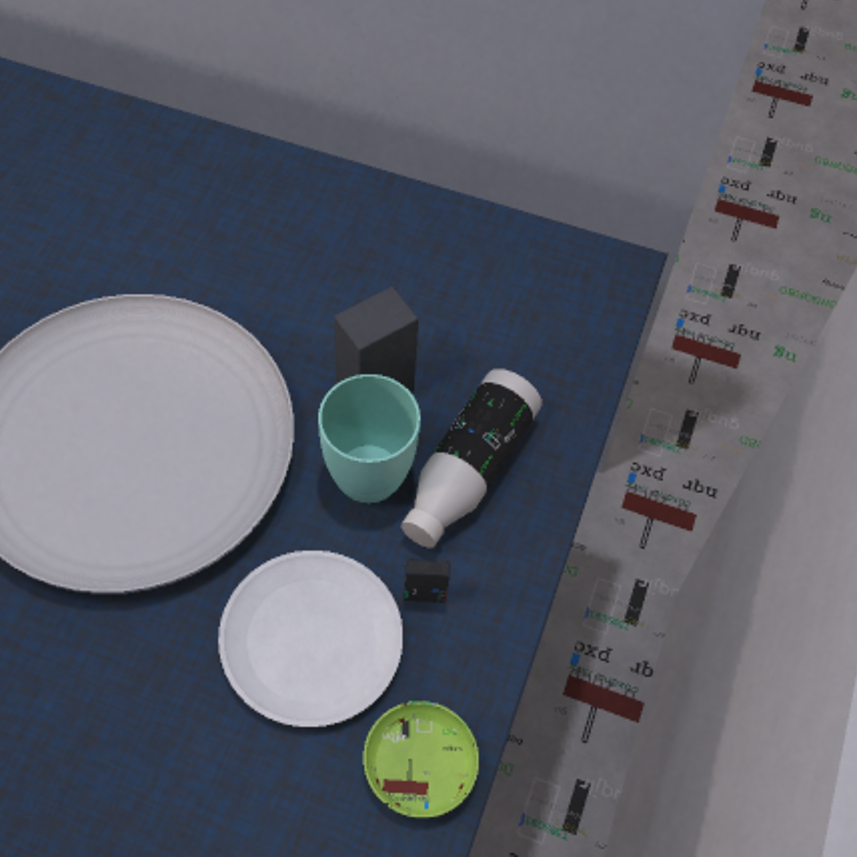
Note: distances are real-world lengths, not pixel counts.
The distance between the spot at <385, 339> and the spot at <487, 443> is 4.5 in.
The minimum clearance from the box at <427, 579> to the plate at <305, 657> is 0.3 in.
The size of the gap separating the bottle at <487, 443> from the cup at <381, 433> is 0.3 in.
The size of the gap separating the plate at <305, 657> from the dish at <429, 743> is 0.5 in.
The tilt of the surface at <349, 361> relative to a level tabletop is 90 deg.
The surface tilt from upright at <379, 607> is 62 deg.
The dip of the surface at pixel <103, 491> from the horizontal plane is 0 deg.
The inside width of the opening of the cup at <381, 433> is 2.8 in.
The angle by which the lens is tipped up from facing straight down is 30 deg.
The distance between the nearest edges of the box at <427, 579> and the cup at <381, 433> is 2.5 in.
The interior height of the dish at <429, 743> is 0.6 in.
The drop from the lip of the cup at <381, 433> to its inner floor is 3.4 in.
